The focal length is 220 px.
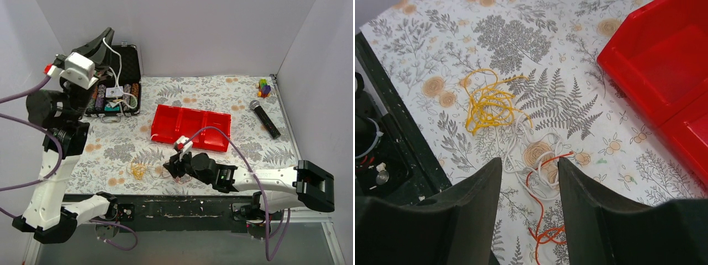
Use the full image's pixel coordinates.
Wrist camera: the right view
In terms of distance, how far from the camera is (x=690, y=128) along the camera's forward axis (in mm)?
221

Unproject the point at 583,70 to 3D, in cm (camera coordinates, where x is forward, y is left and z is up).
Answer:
(32.3, -7.7, 9.6)

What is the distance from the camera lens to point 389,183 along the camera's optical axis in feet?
1.00

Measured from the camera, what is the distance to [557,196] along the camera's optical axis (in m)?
0.26

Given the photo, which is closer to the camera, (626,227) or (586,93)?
(626,227)

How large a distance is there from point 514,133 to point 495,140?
0.092 ft

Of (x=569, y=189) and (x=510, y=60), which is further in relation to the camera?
(x=510, y=60)

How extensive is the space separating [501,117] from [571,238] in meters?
0.23

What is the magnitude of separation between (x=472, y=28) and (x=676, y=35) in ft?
1.10

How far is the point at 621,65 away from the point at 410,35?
394 millimetres

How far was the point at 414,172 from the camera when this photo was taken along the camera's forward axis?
0.31 metres

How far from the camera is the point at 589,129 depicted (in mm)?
287

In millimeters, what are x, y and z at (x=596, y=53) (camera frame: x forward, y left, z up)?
(330, -100, 125)

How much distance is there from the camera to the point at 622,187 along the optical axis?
0.26 m

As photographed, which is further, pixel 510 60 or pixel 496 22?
pixel 496 22

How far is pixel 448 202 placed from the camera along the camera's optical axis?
74 mm

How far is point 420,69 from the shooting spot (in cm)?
37.7
